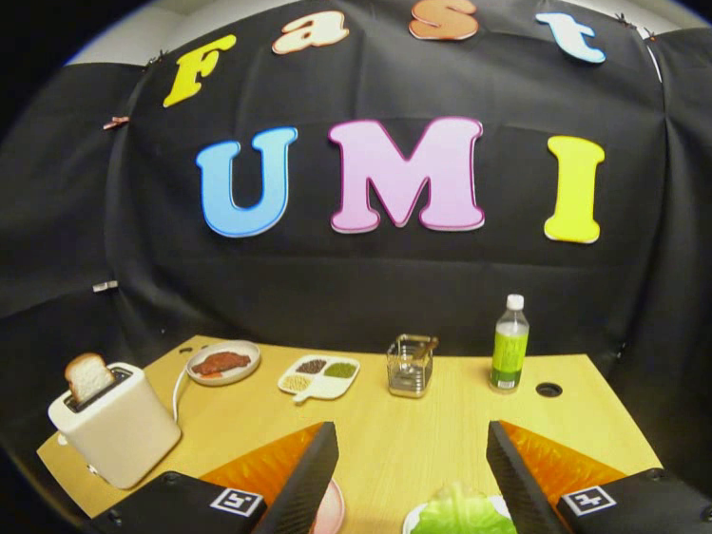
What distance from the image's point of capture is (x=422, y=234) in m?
0.721

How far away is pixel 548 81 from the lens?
553mm

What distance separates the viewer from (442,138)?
65.9 cm

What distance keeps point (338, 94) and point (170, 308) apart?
3.209ft

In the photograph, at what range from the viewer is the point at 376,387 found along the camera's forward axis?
1.967ft

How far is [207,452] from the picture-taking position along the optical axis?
15.99 inches

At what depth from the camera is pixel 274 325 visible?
2.916ft

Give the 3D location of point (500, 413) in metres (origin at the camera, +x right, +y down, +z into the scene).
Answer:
(0.244, 0.294, 0.445)

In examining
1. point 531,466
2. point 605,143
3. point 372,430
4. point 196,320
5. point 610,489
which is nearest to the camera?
point 610,489

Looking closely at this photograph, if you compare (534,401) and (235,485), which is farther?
(534,401)

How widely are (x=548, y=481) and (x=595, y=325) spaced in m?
0.839

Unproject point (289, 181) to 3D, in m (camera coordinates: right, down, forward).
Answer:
(-0.180, -0.254, 0.778)

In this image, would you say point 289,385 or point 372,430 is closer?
point 372,430

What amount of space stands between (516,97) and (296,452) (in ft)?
2.806

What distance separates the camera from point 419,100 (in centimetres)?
65.3

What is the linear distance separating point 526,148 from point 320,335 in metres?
0.775

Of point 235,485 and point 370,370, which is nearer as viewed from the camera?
point 235,485

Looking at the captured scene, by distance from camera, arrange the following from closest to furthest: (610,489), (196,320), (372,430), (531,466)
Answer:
(610,489), (531,466), (372,430), (196,320)

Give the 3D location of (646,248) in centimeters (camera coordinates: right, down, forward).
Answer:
(76.9, -9.0, 57.0)

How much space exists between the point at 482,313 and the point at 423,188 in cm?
38.0

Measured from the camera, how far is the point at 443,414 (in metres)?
0.473

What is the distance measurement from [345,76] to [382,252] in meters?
0.560

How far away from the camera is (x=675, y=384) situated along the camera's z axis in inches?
16.74
